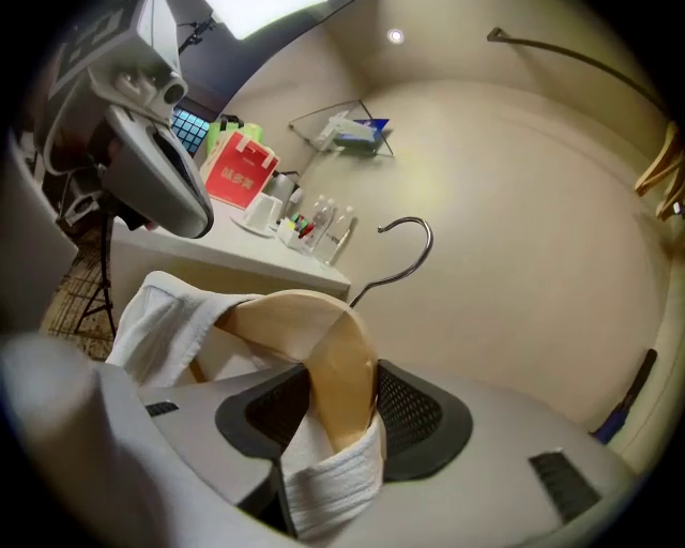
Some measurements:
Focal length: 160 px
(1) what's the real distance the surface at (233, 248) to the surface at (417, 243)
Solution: 438 millimeters.
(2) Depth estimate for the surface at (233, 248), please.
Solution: 256 millimeters.
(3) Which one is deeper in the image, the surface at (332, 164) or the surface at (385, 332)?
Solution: The surface at (332, 164).
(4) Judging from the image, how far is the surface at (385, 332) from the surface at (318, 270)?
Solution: 256 millimeters.
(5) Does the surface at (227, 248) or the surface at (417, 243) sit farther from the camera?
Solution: The surface at (417, 243).
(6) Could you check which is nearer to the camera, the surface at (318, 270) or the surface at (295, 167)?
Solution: The surface at (318, 270).
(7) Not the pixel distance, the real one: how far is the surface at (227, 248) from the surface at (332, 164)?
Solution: 733 millimeters.
